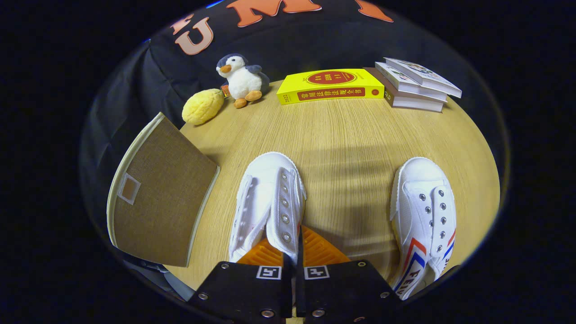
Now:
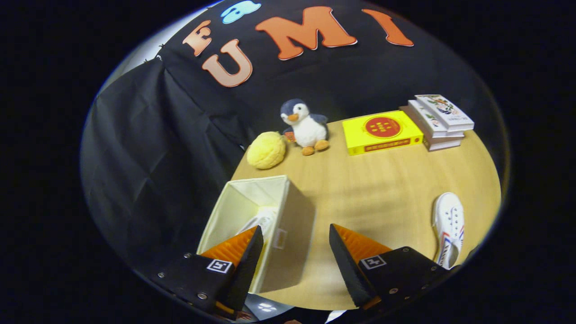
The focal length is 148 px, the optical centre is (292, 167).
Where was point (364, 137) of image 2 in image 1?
[302, 84]
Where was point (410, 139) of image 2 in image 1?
[364, 90]
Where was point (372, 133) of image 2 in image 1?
[314, 81]
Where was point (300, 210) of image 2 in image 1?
[180, 155]
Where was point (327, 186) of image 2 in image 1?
[242, 137]
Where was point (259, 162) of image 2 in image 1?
[190, 116]
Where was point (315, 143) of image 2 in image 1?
[247, 93]
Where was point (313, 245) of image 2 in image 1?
[201, 213]
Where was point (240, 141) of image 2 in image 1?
hidden
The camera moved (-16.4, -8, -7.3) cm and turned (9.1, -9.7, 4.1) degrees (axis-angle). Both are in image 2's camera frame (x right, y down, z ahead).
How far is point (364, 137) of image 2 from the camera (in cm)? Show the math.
In image 1: (302, 84)
Lens distortion: too large to triangulate
Estimated depth ≈ 42.8 cm
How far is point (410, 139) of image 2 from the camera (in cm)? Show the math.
In image 1: (364, 90)
Lens distortion: too large to triangulate
Estimated depth ≈ 34.2 cm
